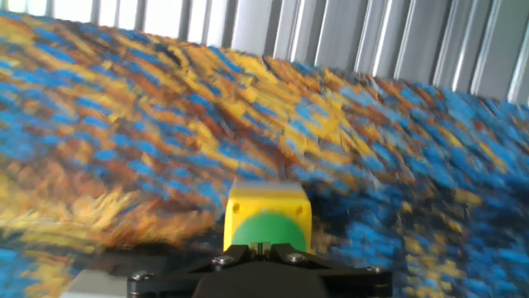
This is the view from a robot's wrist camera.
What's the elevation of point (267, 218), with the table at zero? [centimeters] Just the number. 8.1
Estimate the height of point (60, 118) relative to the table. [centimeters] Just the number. 0.0
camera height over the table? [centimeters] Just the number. 36.2
